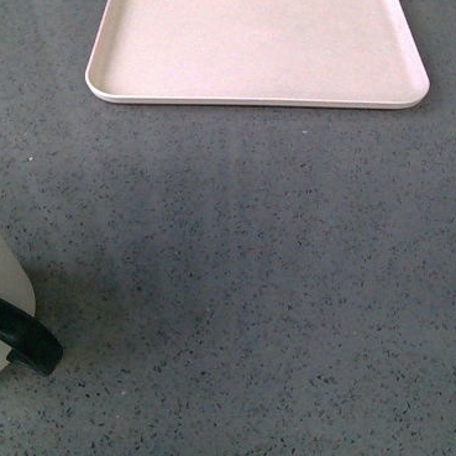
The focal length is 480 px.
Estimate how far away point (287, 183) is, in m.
0.378
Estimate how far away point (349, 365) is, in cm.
29.2
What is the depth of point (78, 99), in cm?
43.4
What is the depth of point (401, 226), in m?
0.356
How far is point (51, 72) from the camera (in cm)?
46.1
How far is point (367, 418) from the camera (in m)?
0.274
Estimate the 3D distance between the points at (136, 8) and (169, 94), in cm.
14.6
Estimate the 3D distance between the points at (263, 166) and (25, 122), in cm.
20.9
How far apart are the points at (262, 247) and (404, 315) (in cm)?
10.2
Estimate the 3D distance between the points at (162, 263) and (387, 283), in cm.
15.4
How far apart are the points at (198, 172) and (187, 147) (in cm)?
2.9
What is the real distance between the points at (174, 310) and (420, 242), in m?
0.181
